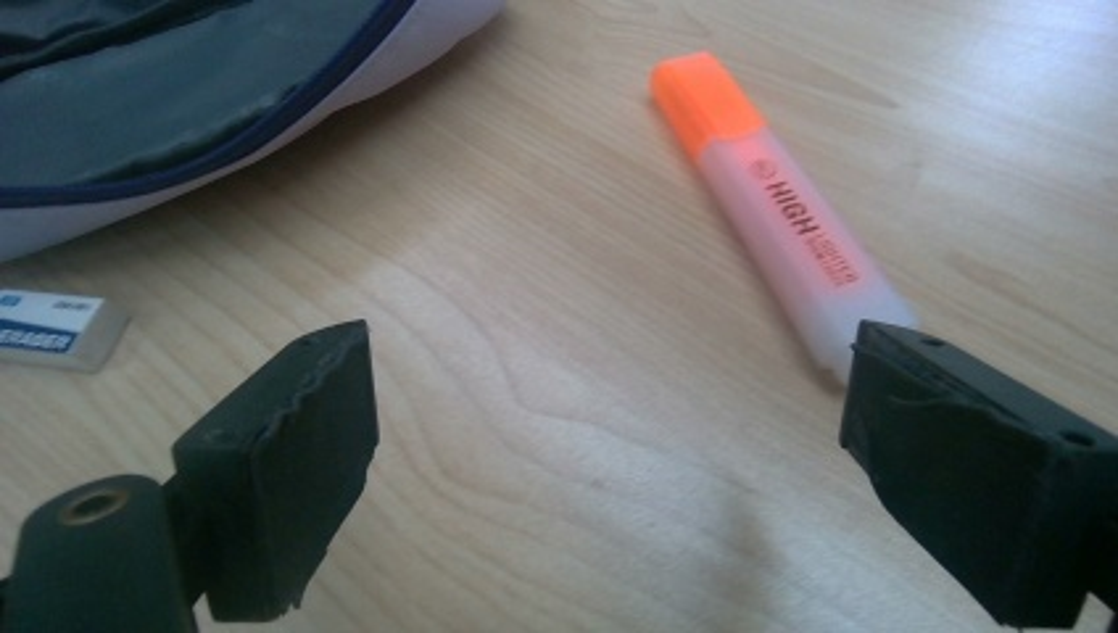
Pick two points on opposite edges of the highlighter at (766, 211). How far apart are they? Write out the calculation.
True span ≈ 2.4 cm
Edges: (740, 232), (809, 179)
Apparent span = sqrt((809 - 740)^2 + (232 - 179)^2) = 87 px
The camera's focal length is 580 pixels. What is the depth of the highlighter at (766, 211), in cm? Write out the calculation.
Depth = focal length * true span / apparent span = 580 * 2.4 / 87 = 16.0 cm
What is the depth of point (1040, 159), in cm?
18.0
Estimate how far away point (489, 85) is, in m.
0.208
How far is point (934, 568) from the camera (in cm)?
12.3
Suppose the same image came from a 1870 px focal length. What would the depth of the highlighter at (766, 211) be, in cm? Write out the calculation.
Depth = focal length * true span / apparent span = 1870 * 2.4 / 87 = 51.6 cm
